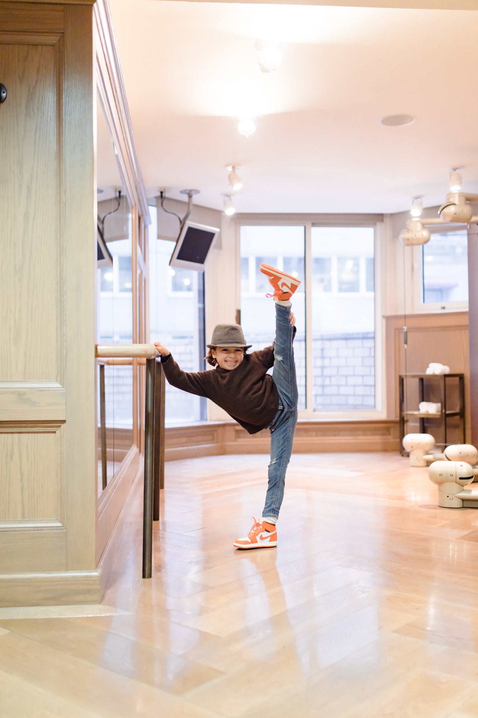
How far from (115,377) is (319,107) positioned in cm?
210

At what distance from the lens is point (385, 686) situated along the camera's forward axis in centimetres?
159

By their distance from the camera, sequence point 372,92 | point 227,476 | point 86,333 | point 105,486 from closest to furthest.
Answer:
point 86,333 < point 105,486 < point 372,92 < point 227,476

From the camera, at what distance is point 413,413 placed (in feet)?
19.6

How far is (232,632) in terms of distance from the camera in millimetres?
1941

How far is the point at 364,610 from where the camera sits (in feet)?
6.97

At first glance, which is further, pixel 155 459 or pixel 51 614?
pixel 155 459

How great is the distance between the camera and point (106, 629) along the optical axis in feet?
6.49

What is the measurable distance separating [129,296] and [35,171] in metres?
1.79

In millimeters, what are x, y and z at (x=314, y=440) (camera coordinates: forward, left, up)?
(6633, -765, -818)

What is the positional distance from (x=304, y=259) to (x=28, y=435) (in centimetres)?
506

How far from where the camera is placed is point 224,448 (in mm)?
6484

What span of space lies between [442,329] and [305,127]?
2.91 meters

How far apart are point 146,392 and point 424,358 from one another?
15.1ft

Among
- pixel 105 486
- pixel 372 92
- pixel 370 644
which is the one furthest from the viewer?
pixel 372 92

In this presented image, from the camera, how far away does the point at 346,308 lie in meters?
7.00

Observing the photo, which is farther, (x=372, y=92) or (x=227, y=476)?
(x=227, y=476)

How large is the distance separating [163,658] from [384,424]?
5196 mm

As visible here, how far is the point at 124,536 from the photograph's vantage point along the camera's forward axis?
3.18m

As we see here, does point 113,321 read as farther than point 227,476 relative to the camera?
No

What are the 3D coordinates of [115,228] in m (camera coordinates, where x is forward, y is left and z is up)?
(3.24, 0.61, 0.64)

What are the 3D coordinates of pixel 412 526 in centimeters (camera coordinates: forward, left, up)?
(334, -88, -85)

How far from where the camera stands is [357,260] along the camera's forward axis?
23.0ft
